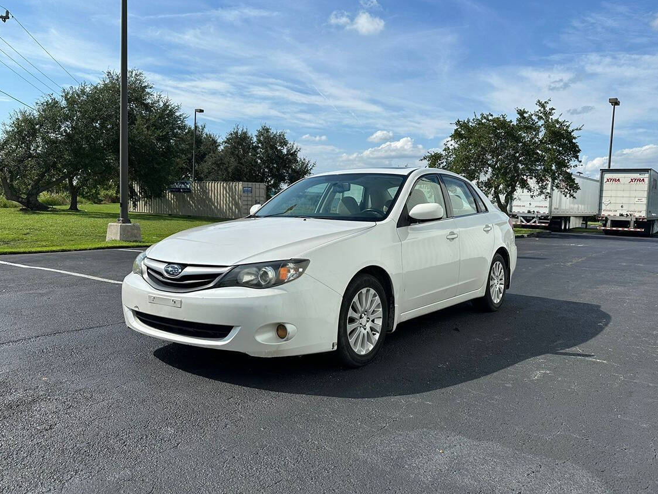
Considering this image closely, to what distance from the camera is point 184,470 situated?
275 centimetres

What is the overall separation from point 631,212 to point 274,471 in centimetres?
3181

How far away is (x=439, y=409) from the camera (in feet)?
12.0

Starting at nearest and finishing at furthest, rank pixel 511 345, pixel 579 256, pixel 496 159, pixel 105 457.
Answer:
pixel 105 457 → pixel 511 345 → pixel 579 256 → pixel 496 159

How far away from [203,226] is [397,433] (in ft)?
9.30

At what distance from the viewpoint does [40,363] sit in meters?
4.33

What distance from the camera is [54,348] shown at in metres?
4.76

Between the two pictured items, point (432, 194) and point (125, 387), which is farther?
point (432, 194)

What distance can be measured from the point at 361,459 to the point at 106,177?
1406 inches

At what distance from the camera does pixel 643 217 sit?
29.5 meters

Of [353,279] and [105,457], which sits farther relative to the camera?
[353,279]

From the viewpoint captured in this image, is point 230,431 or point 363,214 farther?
point 363,214

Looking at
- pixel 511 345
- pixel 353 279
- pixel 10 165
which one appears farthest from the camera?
pixel 10 165

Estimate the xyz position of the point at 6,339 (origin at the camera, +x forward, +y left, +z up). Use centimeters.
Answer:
(499, 292, -84)

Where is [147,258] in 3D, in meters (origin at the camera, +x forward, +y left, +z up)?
(4.38, 1.44, -0.09)

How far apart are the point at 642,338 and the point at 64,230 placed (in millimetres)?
16866

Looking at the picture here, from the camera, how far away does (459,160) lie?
27361 mm

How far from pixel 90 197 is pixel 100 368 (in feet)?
126

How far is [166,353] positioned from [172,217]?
31606 millimetres

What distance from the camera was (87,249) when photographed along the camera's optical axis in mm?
13572

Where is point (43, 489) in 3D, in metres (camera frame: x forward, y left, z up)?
(2.52, 1.31, -1.11)

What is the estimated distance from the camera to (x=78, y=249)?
1344 centimetres

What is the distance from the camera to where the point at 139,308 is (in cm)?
422
